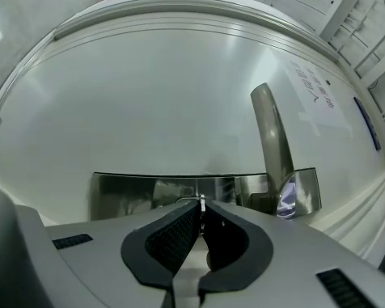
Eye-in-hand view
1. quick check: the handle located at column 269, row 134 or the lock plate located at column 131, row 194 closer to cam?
the handle
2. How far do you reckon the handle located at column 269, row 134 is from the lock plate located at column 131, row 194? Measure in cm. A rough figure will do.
about 16 centimeters
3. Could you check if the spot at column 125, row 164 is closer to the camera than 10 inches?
yep
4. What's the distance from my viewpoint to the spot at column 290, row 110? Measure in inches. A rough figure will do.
about 8 inches
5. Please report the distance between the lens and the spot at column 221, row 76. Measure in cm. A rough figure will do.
about 20 centimeters
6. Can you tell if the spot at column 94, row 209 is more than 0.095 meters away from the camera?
yep
